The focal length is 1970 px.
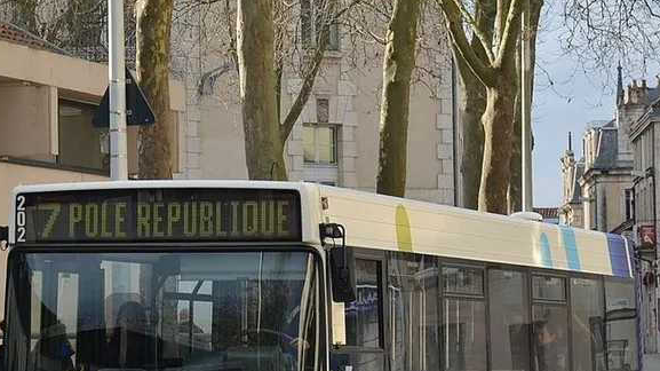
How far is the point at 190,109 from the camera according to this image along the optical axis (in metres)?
55.8

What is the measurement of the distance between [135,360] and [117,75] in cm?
711

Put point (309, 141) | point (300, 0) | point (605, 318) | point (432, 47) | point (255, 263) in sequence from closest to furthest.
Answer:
point (255, 263)
point (605, 318)
point (300, 0)
point (432, 47)
point (309, 141)

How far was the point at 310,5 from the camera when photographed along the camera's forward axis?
3783 centimetres

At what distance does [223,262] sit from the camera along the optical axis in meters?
13.6

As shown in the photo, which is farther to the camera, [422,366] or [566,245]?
[566,245]

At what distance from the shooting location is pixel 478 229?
16996mm

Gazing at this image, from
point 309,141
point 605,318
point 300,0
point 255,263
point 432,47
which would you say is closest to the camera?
point 255,263

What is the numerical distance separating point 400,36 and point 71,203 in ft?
46.8

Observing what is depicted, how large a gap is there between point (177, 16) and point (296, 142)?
1815cm

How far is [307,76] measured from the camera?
38.6 meters

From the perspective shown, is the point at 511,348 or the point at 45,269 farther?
the point at 511,348

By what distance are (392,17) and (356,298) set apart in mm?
14320

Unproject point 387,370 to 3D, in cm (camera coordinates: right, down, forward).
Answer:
(43, 138, 1469)

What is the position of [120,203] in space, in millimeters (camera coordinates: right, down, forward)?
(-1476, 125, 13867)

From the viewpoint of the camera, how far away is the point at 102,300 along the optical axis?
13.7 metres

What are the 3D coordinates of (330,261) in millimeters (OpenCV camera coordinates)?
(0, 526, 13652)

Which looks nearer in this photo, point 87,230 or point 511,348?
point 87,230

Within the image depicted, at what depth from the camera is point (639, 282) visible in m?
22.8

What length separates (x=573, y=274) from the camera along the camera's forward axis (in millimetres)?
19691

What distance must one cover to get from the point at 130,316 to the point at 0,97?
55.5 feet

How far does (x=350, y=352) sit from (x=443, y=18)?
76.2ft

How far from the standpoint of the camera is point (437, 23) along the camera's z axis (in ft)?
139
